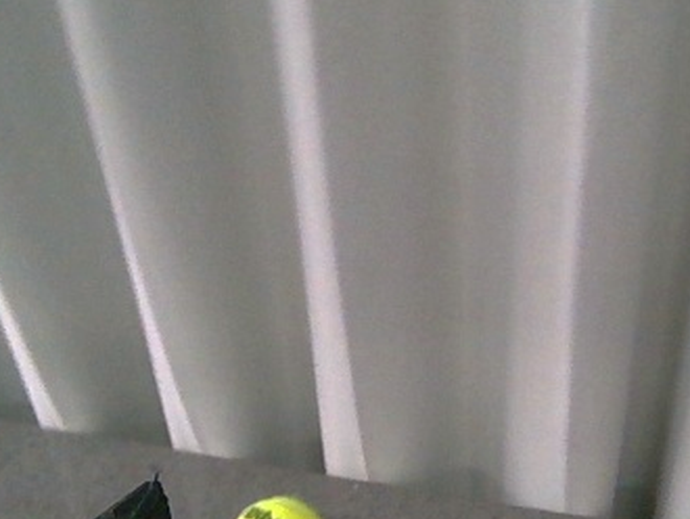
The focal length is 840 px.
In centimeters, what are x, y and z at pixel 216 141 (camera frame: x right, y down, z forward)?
(-8.7, -8.0, 59.6)

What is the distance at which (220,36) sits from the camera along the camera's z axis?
55.3cm

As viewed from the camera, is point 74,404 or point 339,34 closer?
point 339,34

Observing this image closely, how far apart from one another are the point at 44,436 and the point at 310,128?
1.389ft

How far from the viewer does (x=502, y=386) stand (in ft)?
1.996

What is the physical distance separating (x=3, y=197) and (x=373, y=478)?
35.8 centimetres

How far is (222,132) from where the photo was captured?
23.28 inches

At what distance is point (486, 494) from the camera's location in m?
0.678

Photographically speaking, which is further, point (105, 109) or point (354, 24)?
point (105, 109)

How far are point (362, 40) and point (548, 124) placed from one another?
0.393 feet

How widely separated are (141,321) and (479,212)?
0.312 m

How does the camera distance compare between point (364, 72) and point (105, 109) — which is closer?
point (364, 72)

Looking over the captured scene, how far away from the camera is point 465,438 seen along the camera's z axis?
66.4 centimetres

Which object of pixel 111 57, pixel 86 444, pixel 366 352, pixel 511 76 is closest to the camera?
pixel 511 76

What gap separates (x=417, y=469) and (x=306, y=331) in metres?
0.149

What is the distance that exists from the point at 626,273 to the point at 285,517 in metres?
0.281

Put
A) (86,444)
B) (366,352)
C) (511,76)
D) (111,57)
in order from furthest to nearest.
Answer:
(86,444) → (366,352) → (111,57) → (511,76)

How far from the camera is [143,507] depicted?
94mm

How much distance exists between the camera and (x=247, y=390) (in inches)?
27.92

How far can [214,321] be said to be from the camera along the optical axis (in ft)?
2.183

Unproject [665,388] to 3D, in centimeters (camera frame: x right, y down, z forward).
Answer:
(23.4, 9.4, 58.2)

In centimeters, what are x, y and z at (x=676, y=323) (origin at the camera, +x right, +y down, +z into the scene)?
(22.9, 4.4, 55.3)

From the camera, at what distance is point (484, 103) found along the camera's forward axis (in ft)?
1.669
